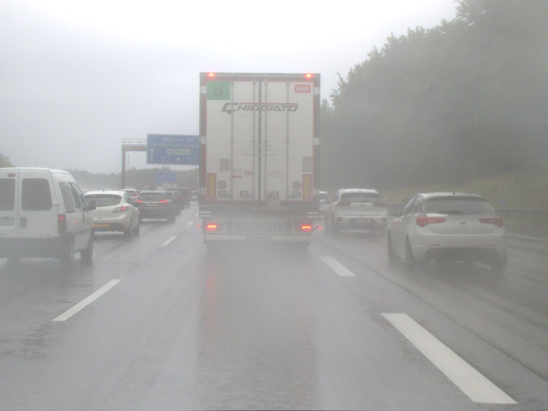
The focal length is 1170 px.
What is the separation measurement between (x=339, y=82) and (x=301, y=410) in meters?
6.98

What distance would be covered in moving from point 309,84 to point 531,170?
4135 centimetres

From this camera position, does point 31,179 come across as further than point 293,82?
No

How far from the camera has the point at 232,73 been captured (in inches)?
982

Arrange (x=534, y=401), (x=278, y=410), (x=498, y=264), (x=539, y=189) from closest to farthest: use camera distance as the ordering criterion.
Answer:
(x=534, y=401)
(x=498, y=264)
(x=278, y=410)
(x=539, y=189)

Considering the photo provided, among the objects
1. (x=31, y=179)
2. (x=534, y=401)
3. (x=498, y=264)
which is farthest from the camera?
(x=31, y=179)

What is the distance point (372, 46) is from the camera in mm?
24755

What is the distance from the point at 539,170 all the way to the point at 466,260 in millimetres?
45678

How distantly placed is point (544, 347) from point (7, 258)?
12.7 meters

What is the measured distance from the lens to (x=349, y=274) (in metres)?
20.7

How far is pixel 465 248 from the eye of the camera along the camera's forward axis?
64.5ft

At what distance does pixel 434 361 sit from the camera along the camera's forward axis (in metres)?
10.2

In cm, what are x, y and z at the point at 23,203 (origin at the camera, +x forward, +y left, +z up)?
(2111, 450, 4)

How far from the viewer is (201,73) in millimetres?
24824

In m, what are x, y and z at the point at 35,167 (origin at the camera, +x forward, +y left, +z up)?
(21.18, 4.32, 0.69)

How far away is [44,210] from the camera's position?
21.2 m

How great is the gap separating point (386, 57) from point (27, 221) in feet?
27.8

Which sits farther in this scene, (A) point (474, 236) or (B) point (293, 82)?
(B) point (293, 82)

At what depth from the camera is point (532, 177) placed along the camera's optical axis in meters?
64.2

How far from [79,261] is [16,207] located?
150 cm

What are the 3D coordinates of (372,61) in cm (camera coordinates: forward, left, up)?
(2487, -208, 304)

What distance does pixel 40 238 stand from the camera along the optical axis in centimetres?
2113

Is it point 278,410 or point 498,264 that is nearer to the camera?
point 498,264
